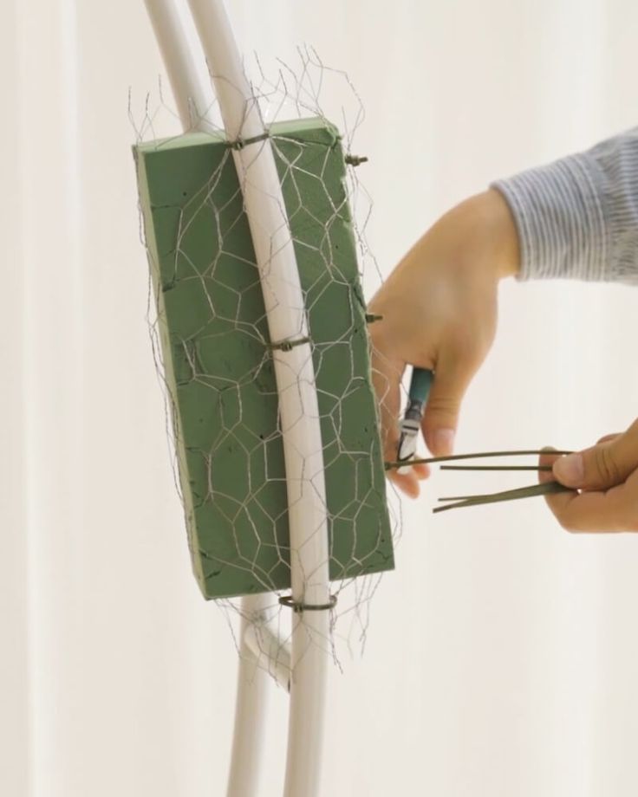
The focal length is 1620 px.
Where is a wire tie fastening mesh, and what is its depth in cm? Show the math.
Pixel: (307, 605)
Opposite edges: (279, 602), (335, 605)
Size in the image = √((335 - 279)² + (605 - 602)²) = 56 px
Real size ≈ 2.8 cm
Distance from the camera = focal length × real size / size in the image = 1620 × 2.8 / 56 = 81.0 cm
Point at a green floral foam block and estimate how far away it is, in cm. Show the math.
Pixel: (245, 368)
Opposite edges: (221, 139), (287, 586)
Size in the image = √((287 - 221)² + (586 - 139)²) = 452 px
Real size ≈ 22.6 cm
Distance from the camera = focal length × real size / size in the image = 1620 × 22.6 / 452 = 81.0 cm
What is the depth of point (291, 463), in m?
0.793
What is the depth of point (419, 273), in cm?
101.7
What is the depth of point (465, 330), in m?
1.014
